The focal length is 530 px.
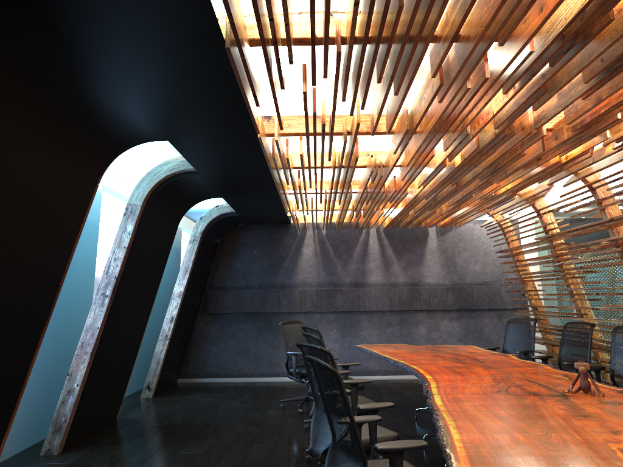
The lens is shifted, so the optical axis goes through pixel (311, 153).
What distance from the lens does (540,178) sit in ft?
21.1

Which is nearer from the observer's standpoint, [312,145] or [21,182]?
[21,182]

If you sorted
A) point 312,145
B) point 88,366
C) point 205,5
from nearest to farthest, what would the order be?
point 205,5 → point 88,366 → point 312,145

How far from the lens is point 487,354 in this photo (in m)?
6.92

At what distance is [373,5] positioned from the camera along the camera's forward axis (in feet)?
8.30

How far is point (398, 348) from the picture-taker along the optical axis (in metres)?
8.00

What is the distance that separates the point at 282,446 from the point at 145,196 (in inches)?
126

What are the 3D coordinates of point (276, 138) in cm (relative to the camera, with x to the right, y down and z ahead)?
(-31, -13, 468)

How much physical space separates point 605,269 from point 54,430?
311 inches

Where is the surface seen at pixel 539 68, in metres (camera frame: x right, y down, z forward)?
(1.40, -0.52, 3.27)

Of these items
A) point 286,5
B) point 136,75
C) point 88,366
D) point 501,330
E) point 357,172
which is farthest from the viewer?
point 501,330

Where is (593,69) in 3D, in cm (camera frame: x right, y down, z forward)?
(181, -54, 342)

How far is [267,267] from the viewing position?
10975 millimetres

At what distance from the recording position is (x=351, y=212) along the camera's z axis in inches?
365

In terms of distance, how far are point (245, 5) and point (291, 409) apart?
6224 mm

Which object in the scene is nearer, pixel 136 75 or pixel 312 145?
pixel 136 75

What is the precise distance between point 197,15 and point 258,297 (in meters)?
8.74

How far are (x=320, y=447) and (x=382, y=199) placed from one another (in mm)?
4227

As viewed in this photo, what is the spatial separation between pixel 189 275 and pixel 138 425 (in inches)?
112

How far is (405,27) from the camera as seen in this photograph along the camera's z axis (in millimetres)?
2809

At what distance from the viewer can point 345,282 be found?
10.9 m

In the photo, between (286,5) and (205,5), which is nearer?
(286,5)

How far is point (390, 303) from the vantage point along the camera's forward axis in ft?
35.2
